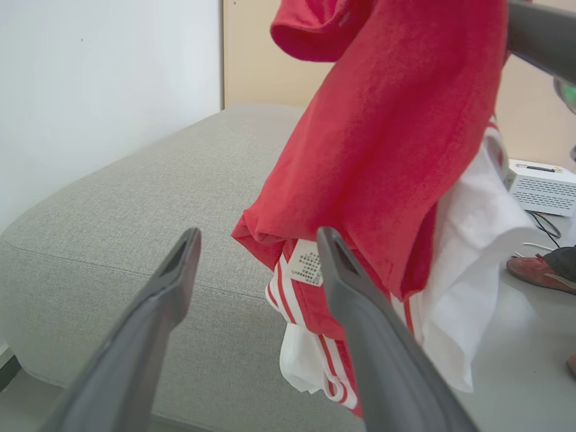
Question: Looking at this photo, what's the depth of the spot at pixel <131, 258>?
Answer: 309 mm

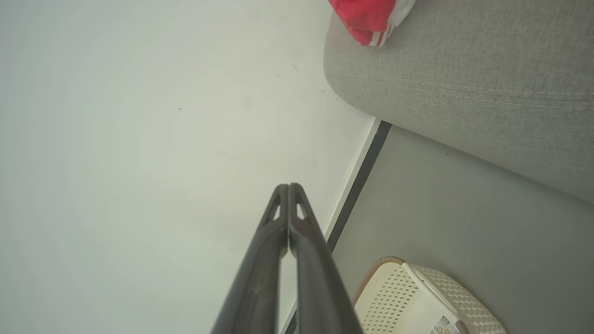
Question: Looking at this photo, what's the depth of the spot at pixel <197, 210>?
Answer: 638 mm

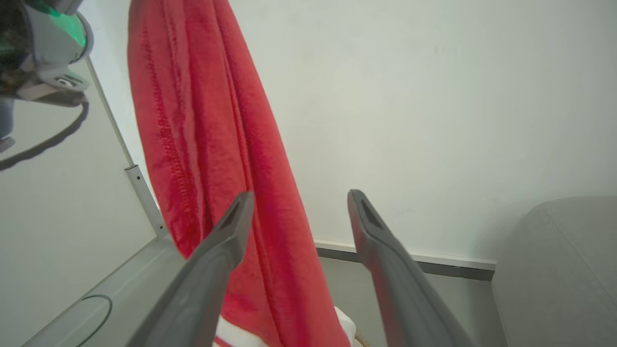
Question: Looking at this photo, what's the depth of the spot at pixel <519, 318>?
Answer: 352 mm

